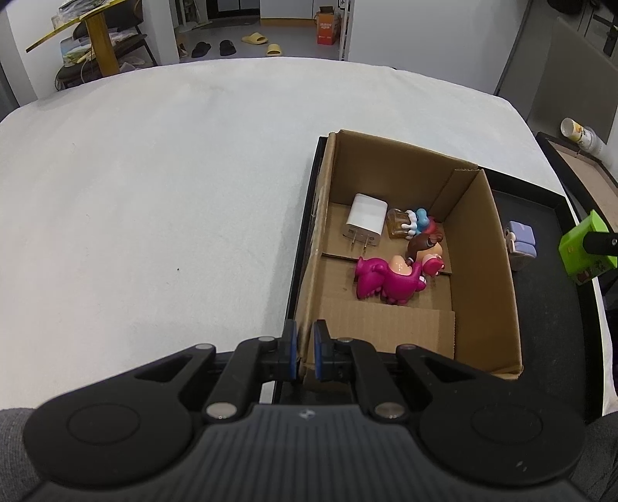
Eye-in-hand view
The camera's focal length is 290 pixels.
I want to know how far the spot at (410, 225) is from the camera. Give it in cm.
27.6 centimeters
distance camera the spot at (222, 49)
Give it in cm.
155.5 centimeters
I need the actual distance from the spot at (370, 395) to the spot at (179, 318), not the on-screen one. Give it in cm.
23.2 centimeters
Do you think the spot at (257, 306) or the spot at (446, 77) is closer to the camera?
The spot at (257, 306)
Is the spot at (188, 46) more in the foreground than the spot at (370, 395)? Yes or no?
No
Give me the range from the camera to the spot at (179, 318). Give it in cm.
25.1 centimeters
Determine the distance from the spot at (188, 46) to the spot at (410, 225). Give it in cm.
241.6 centimeters
